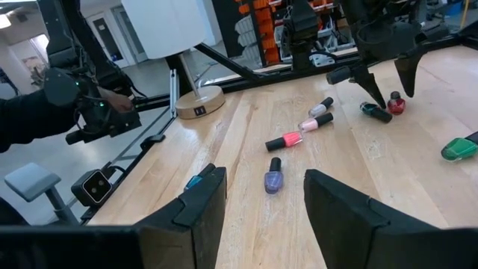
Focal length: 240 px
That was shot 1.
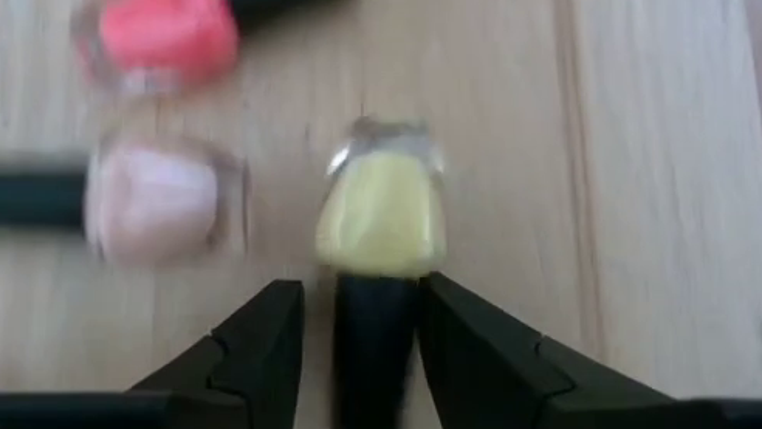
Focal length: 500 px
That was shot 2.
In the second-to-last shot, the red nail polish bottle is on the right.
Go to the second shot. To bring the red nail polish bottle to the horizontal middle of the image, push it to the right.
